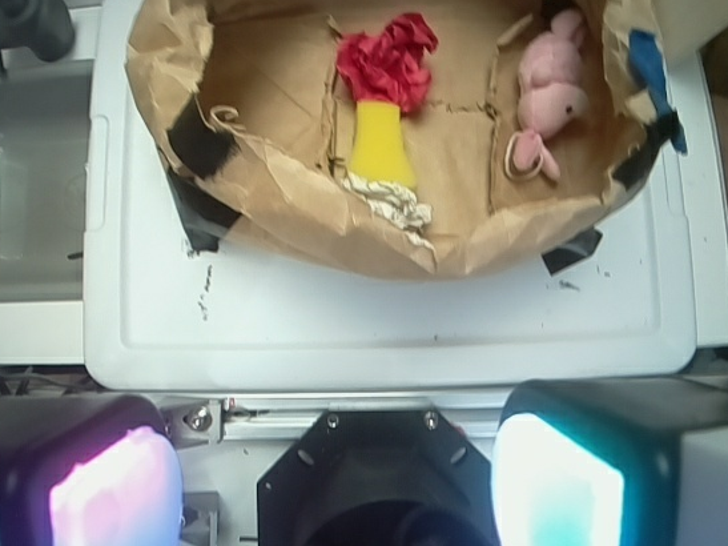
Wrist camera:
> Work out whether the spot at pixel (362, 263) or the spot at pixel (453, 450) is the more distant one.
the spot at pixel (453, 450)
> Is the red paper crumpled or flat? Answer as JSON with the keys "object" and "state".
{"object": "red paper", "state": "crumpled"}
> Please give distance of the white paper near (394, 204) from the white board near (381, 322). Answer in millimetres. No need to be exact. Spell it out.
eighty-three millimetres
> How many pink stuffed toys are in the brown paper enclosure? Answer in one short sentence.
There is one pink stuffed toy.
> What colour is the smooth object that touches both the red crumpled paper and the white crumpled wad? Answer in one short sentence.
It is yellow.
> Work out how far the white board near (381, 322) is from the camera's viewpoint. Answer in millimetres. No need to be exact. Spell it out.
two hundred eighty-four millimetres
